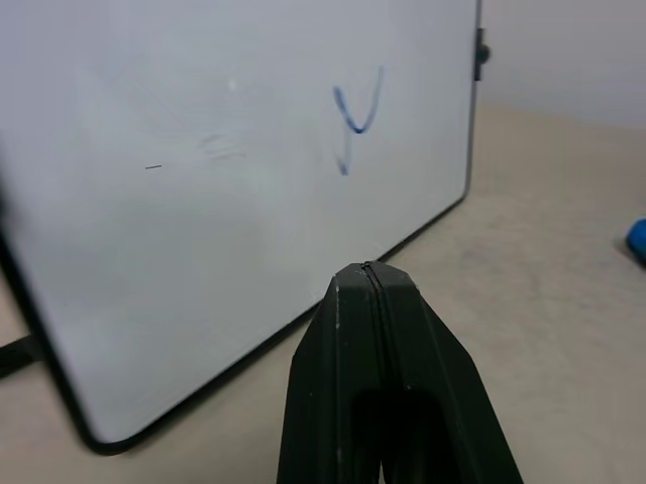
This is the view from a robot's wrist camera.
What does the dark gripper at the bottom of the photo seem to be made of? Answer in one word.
Plastic
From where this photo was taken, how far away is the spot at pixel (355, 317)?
Roughly 0.069 metres
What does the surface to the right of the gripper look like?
It is a beige surface with a faint, blotchy mottled look.
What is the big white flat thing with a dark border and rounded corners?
It is a whiteboard.
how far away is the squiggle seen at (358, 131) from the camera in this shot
Roughly 0.197 metres
